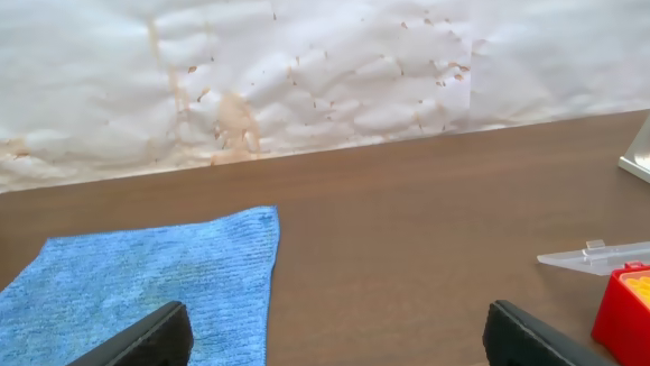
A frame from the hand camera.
How far does the camera sit from pixel (325, 138)?
Around 60.5 cm.
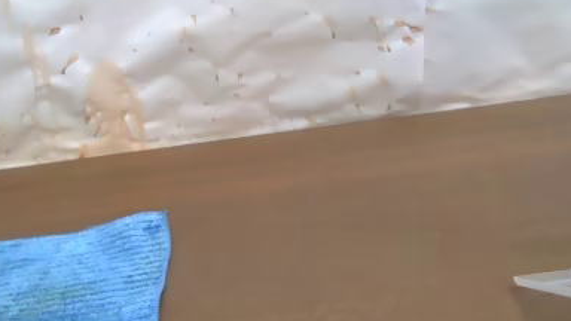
How far does the camera sit from pixel (287, 119)?
Around 61.3 cm.
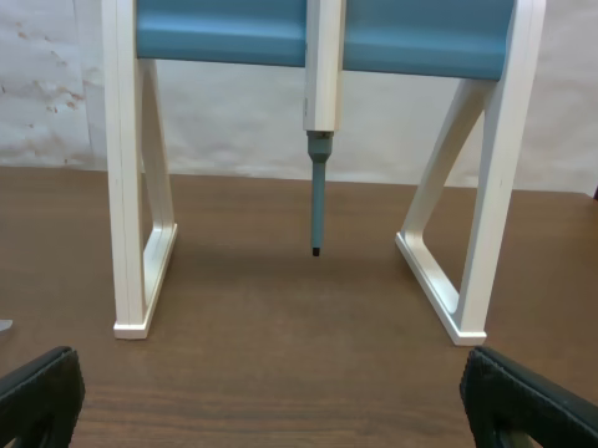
How far does the camera sit from pixel (209, 47)?
Around 27.3 cm.
